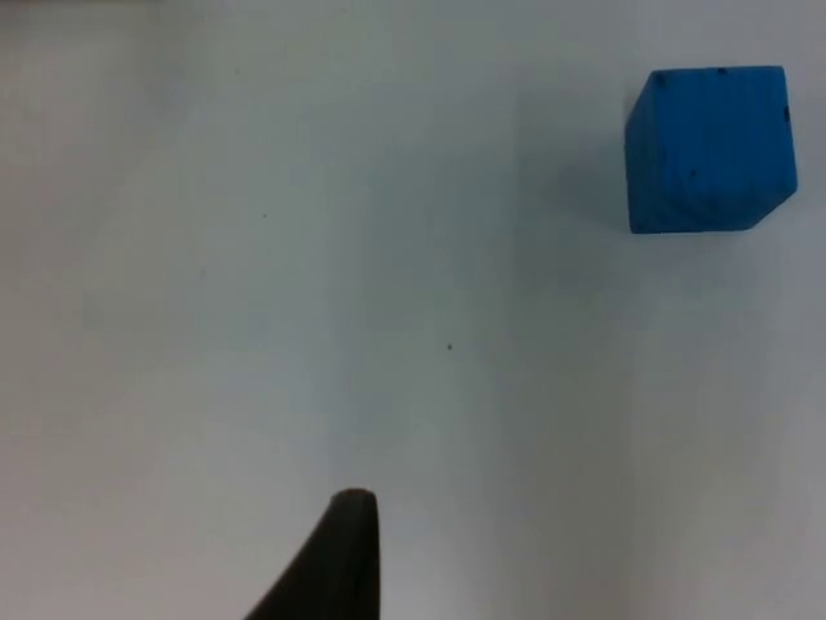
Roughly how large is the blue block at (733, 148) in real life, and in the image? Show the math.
True size ≈ 6.7 cm
Endpoints: (624, 154), (793, 145)
Apparent size = √((793 − 624)² + (154 − 145)²) = 169 px
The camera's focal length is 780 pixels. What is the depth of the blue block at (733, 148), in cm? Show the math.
Distance from the camera = focal length × true size / apparent size = 780 × 6.7 / 169 = 30.9 cm
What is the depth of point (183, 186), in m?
0.35
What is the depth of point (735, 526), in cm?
31.0
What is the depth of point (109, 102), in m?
0.36
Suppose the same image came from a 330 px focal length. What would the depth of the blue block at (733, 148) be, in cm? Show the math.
Distance from the camera = focal length × true size / apparent size = 330 × 6.7 / 169 = 13.1 cm
